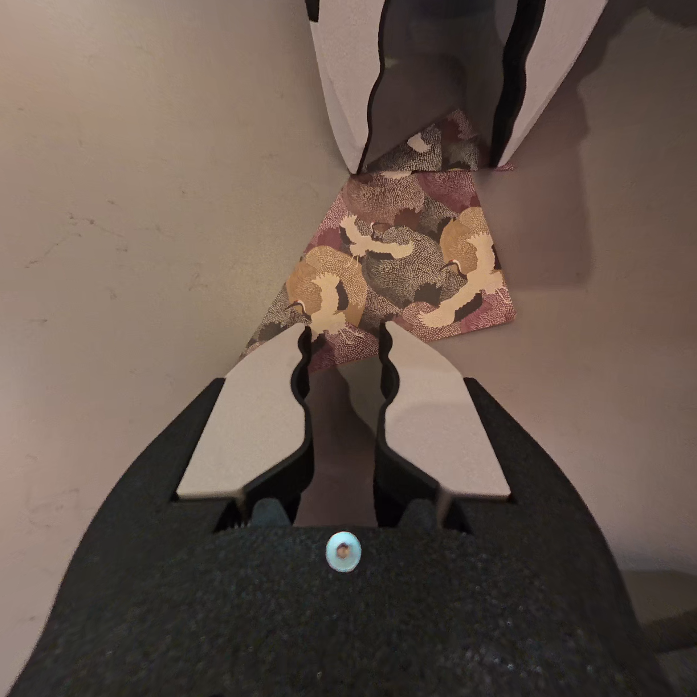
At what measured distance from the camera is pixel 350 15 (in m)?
0.10

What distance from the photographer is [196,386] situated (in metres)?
0.15

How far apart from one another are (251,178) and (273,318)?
75 millimetres

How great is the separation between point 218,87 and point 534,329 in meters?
0.21

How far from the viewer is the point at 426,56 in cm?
15.5

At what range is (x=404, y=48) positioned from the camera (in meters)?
0.15

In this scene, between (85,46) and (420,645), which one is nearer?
(420,645)

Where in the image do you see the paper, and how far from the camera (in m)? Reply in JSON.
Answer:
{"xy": [399, 256], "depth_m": 0.149}

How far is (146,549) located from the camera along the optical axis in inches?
2.07

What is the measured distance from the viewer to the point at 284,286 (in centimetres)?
14.9

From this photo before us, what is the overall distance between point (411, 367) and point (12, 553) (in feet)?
0.70

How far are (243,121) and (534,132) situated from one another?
152mm

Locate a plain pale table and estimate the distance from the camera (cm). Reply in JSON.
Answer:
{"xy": [132, 226], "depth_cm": 15.2}

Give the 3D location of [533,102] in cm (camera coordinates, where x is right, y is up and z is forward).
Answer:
(7.4, 9.9, 11.8)

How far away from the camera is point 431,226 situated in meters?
0.15

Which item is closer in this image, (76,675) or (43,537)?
(76,675)

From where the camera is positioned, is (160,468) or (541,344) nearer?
(160,468)

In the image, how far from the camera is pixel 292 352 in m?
0.10

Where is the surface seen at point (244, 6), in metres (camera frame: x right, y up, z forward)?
(-0.056, 0.185, 0.158)
